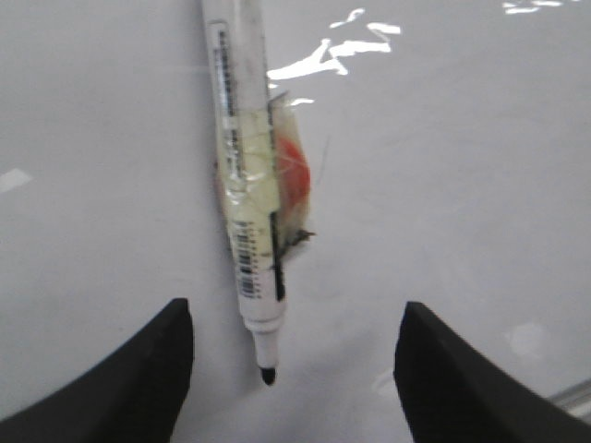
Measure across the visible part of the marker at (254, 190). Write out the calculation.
True size ≈ 1.6 cm
Edges: (222, 194), (278, 188)
Size in the image = sqrt((278 - 222)^2 + (194 - 188)^2) = 56 px
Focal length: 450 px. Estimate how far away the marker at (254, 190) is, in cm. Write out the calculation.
Distance = focal length * true size / size in the image = 450 * 1.6 / 56 = 12.9 cm
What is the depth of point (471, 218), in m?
0.17
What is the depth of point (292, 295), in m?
0.16
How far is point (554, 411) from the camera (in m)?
0.07
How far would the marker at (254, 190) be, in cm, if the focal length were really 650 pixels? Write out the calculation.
Distance = focal length * true size / size in the image = 650 * 1.6 / 56 = 18.6 cm
